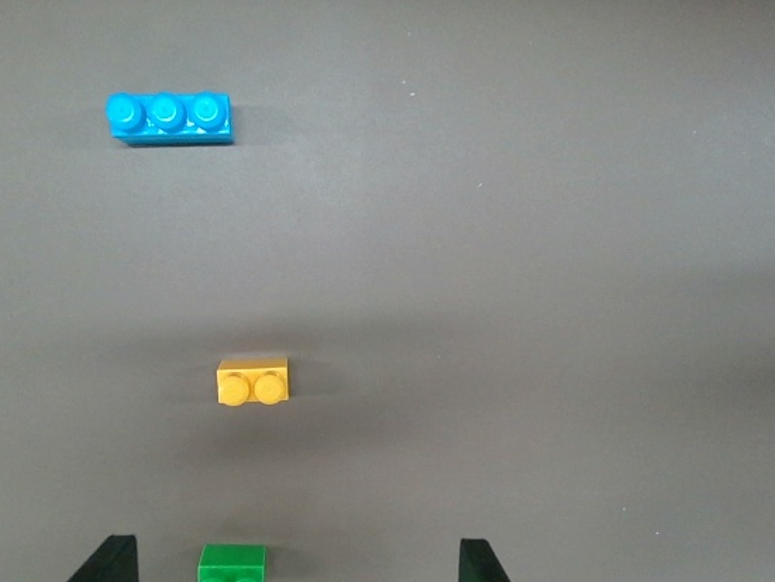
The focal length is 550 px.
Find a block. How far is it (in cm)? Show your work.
Location: (166, 119)
Endpoints: (107, 118), (230, 118)
Size in pixels = 230 − 107 = 123 px
True size ≈ 9.4 cm
Distance from the camera = focal length × true size ÷ size in pixels = 550 × 9.4 ÷ 123 = 42.0 cm
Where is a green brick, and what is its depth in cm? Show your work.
Location: (233, 570)
Endpoints: (197, 573), (264, 573)
Size in pixels = 264 − 197 = 67 px
True size ≈ 6.3 cm
Distance from the camera = focal length × true size ÷ size in pixels = 550 × 6.3 ÷ 67 = 51.7 cm
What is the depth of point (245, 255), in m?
0.500
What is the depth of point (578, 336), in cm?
54.6
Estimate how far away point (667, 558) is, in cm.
61.4
